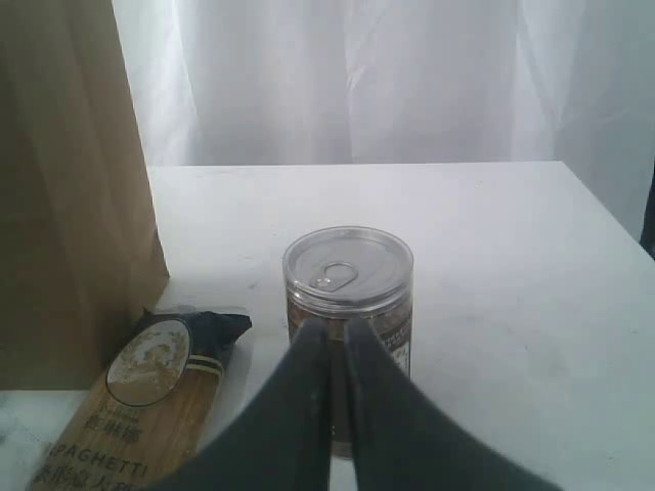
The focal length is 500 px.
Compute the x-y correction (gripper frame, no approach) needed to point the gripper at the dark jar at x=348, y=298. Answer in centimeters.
right by 1.2 centimeters; down by 5.6 centimeters

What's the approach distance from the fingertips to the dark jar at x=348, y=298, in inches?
5.3 inches

